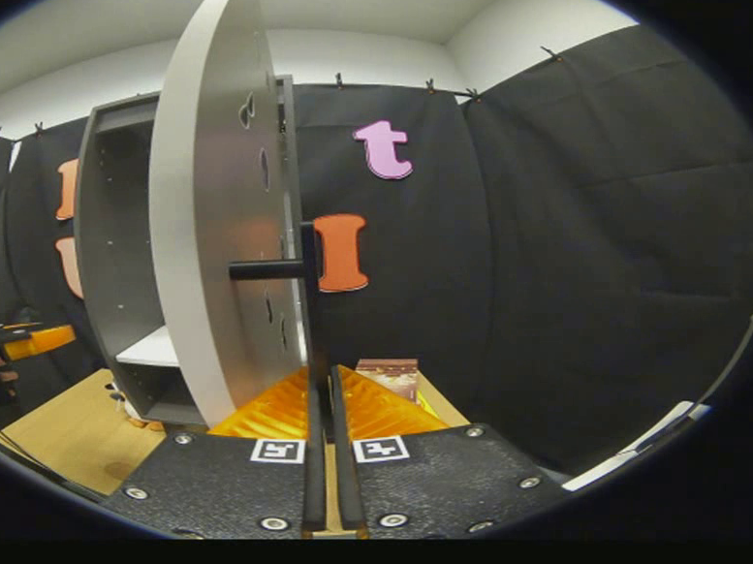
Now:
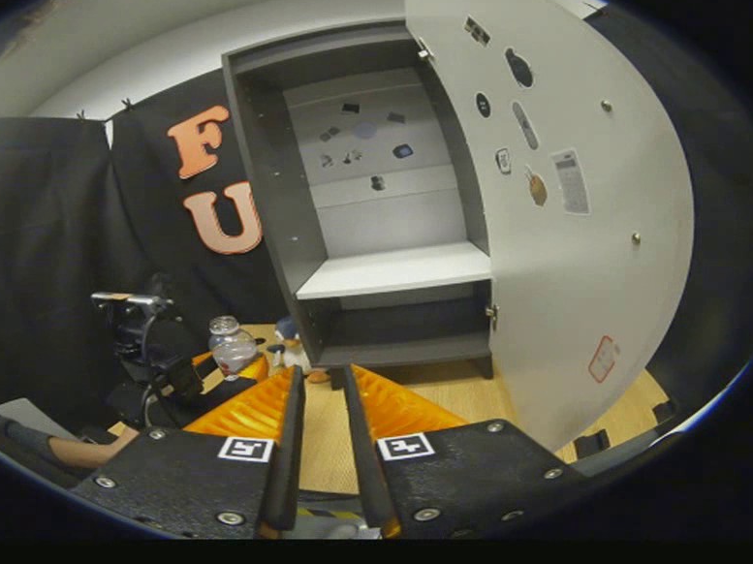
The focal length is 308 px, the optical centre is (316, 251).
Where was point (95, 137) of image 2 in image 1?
[1, 157]
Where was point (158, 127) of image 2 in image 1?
[53, 160]
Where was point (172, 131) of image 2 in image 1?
[62, 167]
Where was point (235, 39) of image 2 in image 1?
[148, 80]
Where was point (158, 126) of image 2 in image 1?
[54, 158]
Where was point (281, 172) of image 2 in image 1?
[116, 240]
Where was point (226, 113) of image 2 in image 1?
hidden
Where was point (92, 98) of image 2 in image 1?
[13, 112]
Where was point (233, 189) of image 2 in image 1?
hidden
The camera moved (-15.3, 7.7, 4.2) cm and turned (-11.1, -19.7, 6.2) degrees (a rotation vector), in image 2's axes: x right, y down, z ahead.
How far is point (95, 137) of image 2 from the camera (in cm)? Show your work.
Same point in image 1: (1, 157)
Lens distortion: too large to triangulate
Estimated depth ≈ 108.4 cm
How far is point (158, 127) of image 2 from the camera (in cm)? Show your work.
Same point in image 1: (53, 160)
Lens distortion: too large to triangulate
Estimated depth ≈ 112.0 cm
